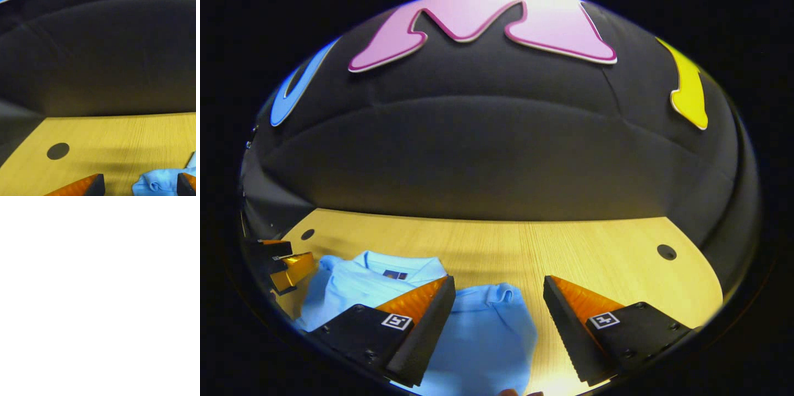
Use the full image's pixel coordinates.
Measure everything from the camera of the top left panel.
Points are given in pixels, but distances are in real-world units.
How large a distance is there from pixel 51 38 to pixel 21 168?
0.288 metres

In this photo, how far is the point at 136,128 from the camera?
305 millimetres

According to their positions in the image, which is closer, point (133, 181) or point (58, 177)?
point (133, 181)

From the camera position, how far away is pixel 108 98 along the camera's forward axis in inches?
12.14

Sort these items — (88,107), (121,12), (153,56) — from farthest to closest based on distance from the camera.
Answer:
(88,107)
(153,56)
(121,12)

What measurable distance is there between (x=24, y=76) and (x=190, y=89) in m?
0.336

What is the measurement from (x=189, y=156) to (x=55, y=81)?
0.957ft

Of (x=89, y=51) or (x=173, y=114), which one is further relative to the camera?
(x=173, y=114)

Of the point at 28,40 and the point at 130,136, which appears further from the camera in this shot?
the point at 130,136

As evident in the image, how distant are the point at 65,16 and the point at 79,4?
0.097 ft

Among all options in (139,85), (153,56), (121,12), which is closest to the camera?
(121,12)

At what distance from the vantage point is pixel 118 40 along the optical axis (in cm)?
21.1

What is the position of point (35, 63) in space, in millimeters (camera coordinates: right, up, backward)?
(-126, 75, -279)

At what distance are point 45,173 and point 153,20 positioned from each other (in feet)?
1.089

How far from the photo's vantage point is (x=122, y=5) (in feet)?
0.558

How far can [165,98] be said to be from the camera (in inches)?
10.67

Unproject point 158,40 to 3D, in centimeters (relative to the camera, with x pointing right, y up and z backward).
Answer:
(8.0, 9.5, -19.4)

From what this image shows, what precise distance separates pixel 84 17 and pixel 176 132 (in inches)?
10.85

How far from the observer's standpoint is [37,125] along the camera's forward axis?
43.1 cm

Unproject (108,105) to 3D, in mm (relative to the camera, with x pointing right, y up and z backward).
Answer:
(21, -17, -325)

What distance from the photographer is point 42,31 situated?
0.225 meters

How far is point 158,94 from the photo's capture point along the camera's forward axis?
0.880ft

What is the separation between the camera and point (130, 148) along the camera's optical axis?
0.837ft
